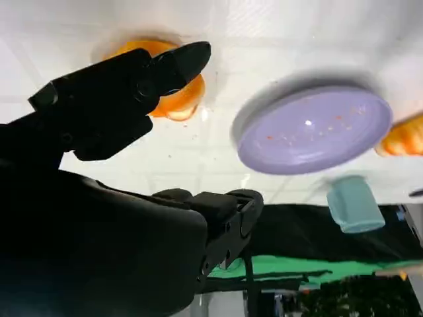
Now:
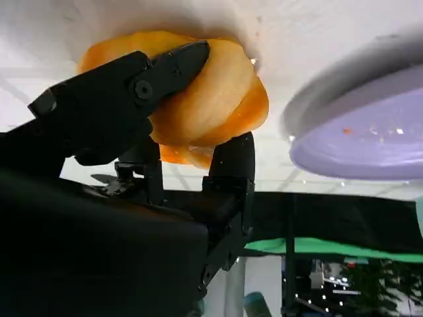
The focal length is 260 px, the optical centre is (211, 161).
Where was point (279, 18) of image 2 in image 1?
[225, 73]
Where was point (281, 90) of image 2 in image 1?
[229, 111]
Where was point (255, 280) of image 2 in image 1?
out of view
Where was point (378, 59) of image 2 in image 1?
[273, 92]
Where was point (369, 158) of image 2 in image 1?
[287, 159]
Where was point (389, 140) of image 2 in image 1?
[295, 144]
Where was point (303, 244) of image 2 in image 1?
[260, 261]
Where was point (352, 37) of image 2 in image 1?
[259, 82]
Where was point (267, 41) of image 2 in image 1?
[220, 83]
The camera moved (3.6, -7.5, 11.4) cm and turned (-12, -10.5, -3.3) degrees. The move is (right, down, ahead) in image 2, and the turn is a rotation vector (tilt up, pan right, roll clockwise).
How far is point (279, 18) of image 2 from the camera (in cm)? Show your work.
In image 1: (225, 73)
Lens distortion: small
Corrected for the turn = (225, 73) rotated by (12, 10.5, 3.3) degrees = (286, 5)
Shift in y = 5 − 18 = -13 px
Pixels from centre = 5 − 161 = -156 px
Depth = (focal length × move down − pixels from centre × move ahead) / shift = (260 × (-7.5) − (-156) × 11.4) / (-13) = (-1950 − (-1778.4)) / (-13) = -171.6 / (-13) = 13.2 cm
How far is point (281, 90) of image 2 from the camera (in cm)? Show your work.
In image 1: (229, 111)
Lens distortion: small
Corrected for the turn = (229, 111) rotated by (12, 10.5, 3.3) degrees = (286, 51)
Shift in y = 51 − 90 = -39 px
Pixels from centre = 51 − 161 = -110 px
Depth = (focal length × move down − pixels from centre × move ahead) / shift = (260 × (-7.5) − (-110) × 11.4) / (-39) = (-1950 − (-1254)) / (-39) = -696 / (-39) = 17.8 cm
